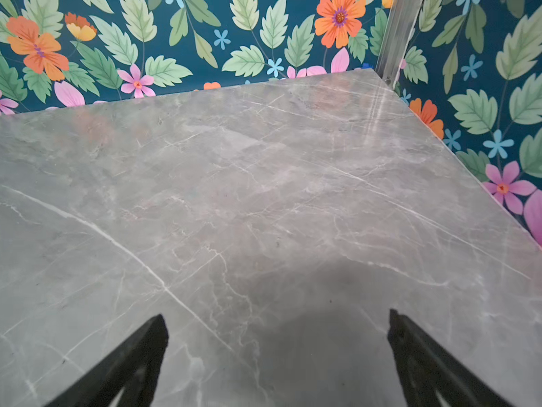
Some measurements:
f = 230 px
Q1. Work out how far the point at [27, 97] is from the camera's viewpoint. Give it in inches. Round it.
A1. 16 in

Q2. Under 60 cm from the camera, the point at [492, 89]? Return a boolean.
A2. true

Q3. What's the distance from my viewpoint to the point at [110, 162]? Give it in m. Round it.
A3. 0.30 m

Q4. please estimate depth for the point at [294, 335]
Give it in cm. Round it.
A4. 17 cm

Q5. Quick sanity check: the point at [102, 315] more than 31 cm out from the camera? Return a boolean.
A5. false

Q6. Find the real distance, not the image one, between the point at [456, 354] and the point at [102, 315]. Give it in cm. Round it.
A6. 26 cm

